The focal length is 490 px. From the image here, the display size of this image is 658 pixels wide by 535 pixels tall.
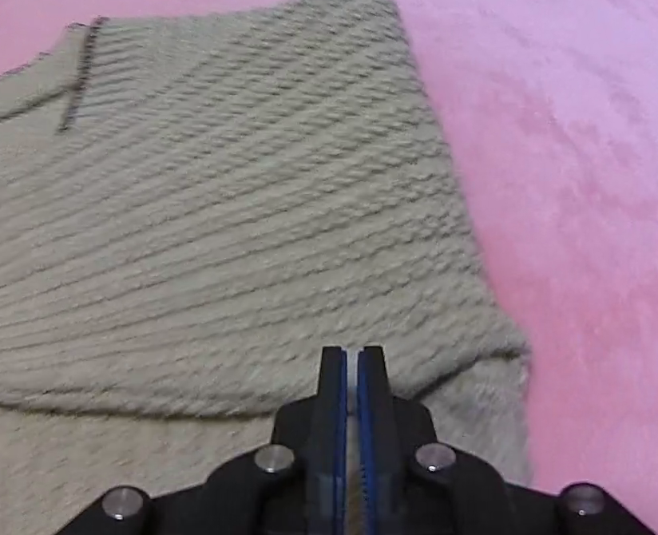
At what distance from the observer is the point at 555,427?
0.133 m

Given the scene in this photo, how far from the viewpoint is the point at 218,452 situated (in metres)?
0.146

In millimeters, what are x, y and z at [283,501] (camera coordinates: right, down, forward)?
(-8, 40, 76)

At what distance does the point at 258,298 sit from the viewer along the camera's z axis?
164 millimetres

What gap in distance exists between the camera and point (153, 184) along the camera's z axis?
0.202 meters

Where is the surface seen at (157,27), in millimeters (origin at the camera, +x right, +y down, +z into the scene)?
(-108, -146, 263)

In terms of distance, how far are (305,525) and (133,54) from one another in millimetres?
274

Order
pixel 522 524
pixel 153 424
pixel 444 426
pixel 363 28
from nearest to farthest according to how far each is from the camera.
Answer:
pixel 522 524 → pixel 444 426 → pixel 153 424 → pixel 363 28

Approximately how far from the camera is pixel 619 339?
139 mm

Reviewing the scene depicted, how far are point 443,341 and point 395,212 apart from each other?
0.047 m

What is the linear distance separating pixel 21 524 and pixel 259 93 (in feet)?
0.671

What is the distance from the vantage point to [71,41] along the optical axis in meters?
0.275

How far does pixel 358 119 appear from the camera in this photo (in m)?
0.179

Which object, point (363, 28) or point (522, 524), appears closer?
point (522, 524)

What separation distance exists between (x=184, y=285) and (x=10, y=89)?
252 mm

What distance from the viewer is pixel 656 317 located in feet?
0.457

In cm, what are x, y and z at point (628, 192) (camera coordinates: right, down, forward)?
(11.5, -2.7, 16.2)

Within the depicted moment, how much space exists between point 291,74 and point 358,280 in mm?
101

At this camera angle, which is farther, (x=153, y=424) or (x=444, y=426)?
(x=153, y=424)

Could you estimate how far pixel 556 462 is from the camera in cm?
12.8

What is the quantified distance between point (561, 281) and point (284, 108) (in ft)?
0.418

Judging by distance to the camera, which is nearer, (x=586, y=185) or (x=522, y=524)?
(x=522, y=524)

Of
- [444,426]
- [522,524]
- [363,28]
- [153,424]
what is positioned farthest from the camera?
[363,28]
